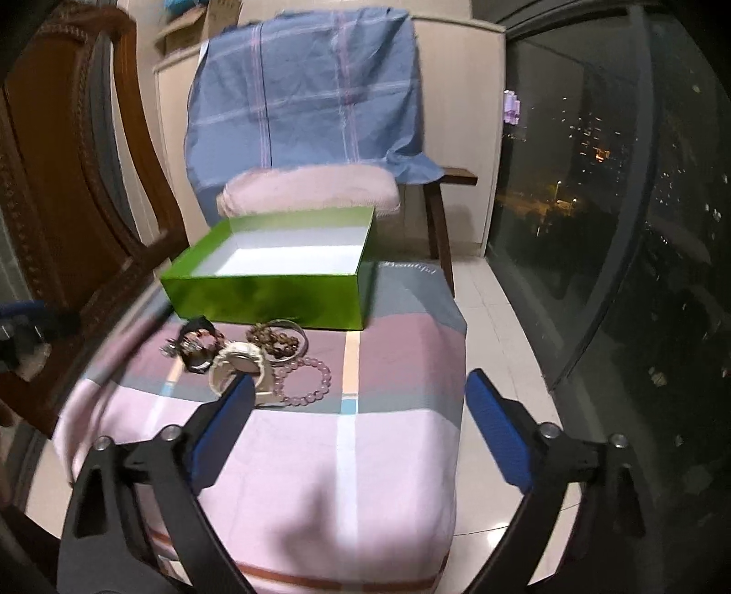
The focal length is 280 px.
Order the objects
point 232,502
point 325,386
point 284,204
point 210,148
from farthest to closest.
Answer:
point 210,148
point 284,204
point 325,386
point 232,502

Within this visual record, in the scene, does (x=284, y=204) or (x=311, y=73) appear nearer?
(x=284, y=204)

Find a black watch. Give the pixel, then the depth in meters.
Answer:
(198, 361), 0.273 meters

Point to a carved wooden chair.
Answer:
[60,183]

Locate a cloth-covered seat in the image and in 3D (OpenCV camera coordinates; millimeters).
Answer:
[347, 439], at (-11, 116, 209)

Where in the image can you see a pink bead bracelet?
(311, 379)

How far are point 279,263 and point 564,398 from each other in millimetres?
787

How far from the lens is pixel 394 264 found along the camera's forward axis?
16.14 inches

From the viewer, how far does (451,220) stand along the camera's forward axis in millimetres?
1176

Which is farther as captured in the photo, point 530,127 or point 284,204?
point 530,127

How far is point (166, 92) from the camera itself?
2.701 feet

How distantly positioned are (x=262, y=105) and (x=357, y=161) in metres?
0.45

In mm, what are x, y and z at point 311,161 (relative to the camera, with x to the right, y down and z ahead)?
(-187, -511, 963)

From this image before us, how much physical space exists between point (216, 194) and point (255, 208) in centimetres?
57.6

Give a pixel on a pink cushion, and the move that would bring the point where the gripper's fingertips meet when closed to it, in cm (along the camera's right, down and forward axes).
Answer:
(311, 192), offset (-9.7, -23.5, 37.8)

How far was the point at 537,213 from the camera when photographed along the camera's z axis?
825mm

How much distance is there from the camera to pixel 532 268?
0.89m

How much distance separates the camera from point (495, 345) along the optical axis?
0.84 meters

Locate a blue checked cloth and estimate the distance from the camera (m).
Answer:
[306,101], 0.858 m

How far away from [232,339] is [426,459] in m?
0.25

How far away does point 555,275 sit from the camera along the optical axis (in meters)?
0.73

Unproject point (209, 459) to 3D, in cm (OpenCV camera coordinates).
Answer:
(-4.5, 4.8, 6.3)

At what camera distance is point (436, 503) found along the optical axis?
162mm
